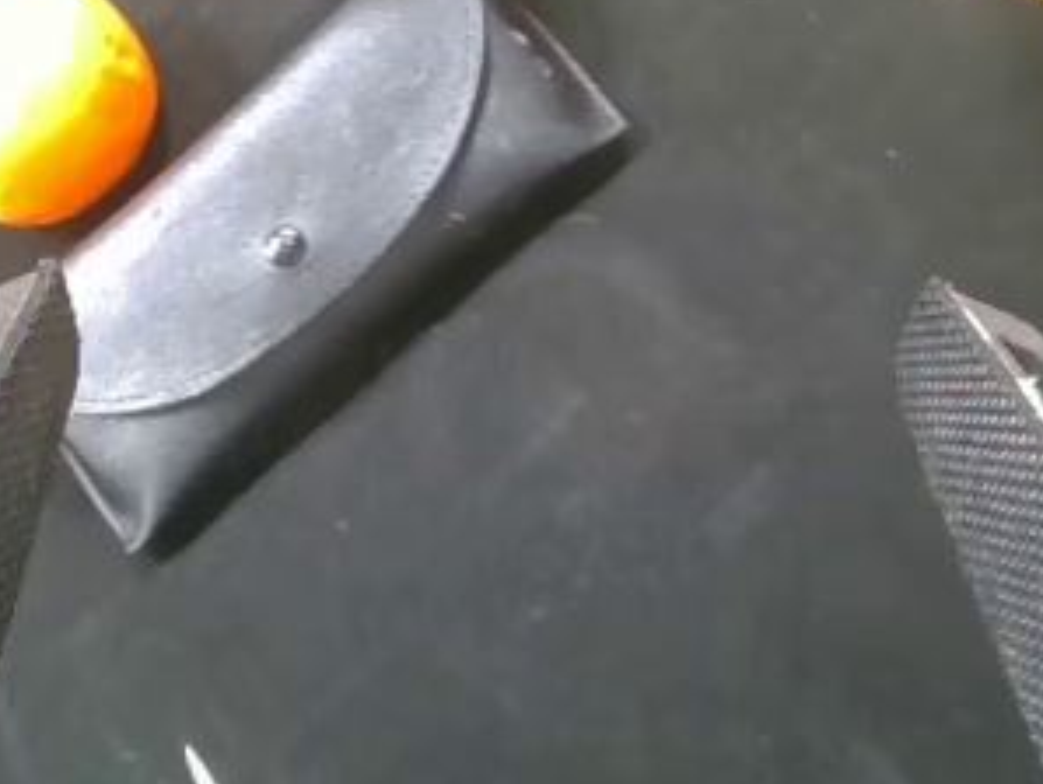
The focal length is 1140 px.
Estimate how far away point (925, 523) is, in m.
0.22
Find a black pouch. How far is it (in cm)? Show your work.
Location: (428, 117)
Edges: (206, 136), (392, 341)
Span in the image = sqrt((392 - 206)^2 + (341 - 136)^2) = 277 px
Actual span: about 6.9 cm
Depth = focal length * actual span / span in the image = 1140 * 6.9 / 277 = 28.4 cm
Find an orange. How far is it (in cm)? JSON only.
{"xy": [26, 89], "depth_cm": 30.8}
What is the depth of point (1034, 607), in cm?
10.2
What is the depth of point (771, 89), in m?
0.27
